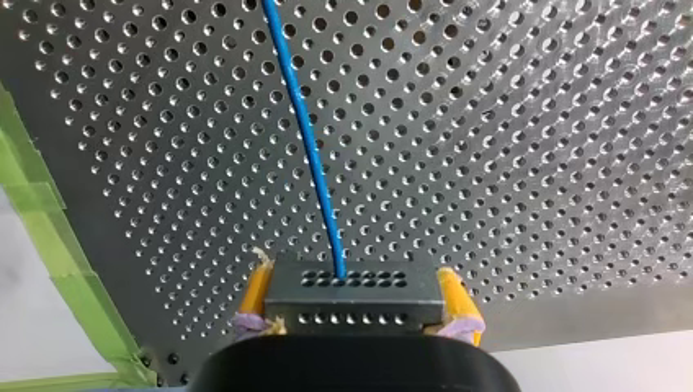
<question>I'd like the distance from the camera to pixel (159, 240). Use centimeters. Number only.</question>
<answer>40.7</answer>
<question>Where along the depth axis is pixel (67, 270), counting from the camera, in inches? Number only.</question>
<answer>16.8</answer>
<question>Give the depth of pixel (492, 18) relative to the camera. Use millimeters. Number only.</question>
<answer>307</answer>
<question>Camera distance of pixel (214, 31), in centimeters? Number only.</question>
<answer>31.6</answer>
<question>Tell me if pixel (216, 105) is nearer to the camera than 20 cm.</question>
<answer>No</answer>
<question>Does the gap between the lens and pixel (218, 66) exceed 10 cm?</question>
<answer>Yes</answer>
